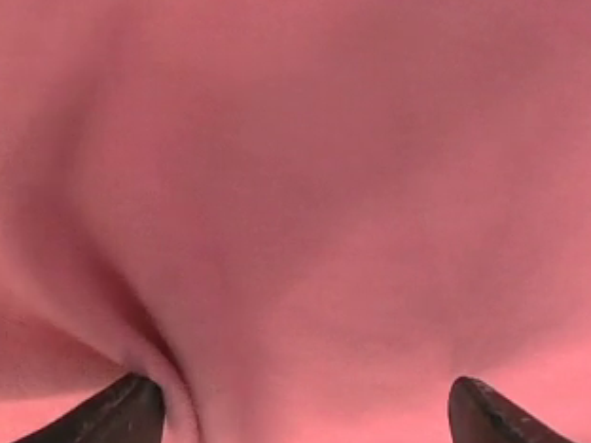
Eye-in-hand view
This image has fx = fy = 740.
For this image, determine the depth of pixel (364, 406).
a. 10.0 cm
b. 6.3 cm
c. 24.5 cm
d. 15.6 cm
d
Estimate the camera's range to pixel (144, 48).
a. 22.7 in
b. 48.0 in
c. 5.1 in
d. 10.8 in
c
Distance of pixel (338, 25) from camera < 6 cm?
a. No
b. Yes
a
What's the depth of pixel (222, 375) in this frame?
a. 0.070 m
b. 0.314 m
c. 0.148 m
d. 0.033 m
c
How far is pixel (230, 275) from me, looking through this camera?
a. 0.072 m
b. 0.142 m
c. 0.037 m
b
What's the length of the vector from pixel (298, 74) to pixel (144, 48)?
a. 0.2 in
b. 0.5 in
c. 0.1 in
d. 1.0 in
d
